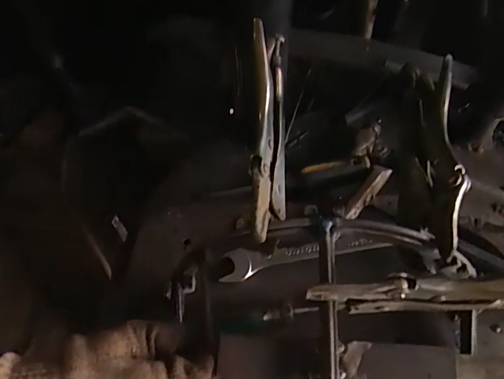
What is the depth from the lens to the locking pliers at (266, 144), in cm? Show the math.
Opposite edges: (261, 19), (261, 244)
Real size across the line of sight ≈ 16.8 cm
Size in the image = 244 − 19 = 225 px
Focal length ≈ 420 px
Distance = focal length × real size ÷ size in the image = 420 × 16.8 ÷ 225 = 31.4 cm
